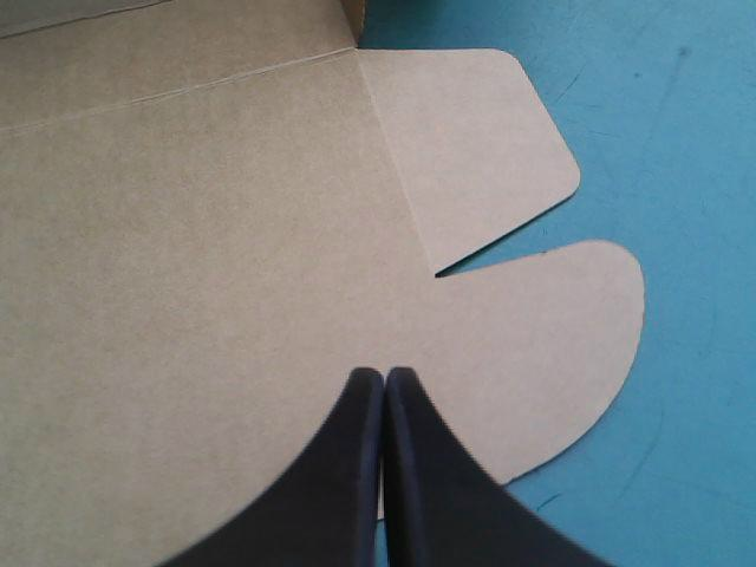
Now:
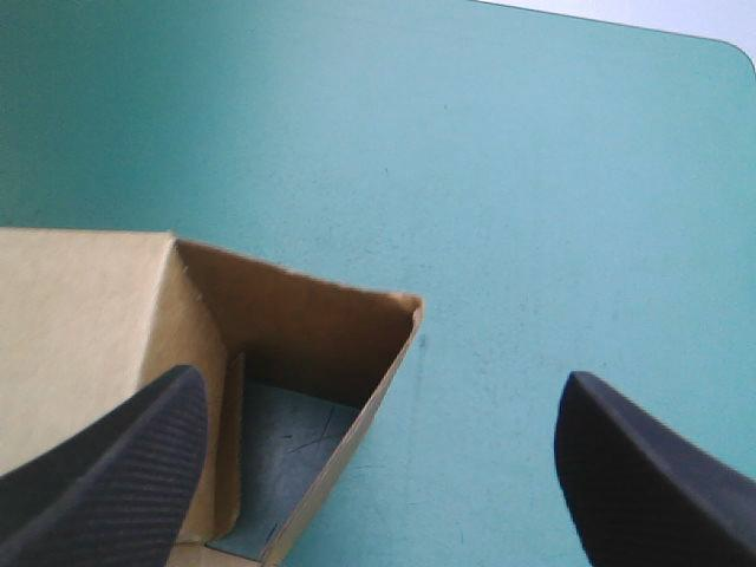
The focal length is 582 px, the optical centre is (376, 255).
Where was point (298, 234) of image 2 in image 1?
out of view
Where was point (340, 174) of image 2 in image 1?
out of view
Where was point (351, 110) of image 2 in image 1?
out of view
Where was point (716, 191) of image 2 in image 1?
out of view
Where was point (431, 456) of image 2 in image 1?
[677, 140]
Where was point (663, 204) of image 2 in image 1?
out of view
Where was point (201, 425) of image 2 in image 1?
on the gripper
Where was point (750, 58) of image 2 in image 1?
out of view
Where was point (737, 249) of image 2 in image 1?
out of view
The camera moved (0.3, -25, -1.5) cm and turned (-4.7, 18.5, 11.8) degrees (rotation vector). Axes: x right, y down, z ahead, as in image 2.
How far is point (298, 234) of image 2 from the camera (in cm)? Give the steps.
Same point in image 1: out of view, so can't triangulate
Depth by eye ~ 44.4 cm
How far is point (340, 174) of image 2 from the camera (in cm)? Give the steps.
Same point in image 1: out of view, so can't triangulate
Depth by eye ~ 47.4 cm
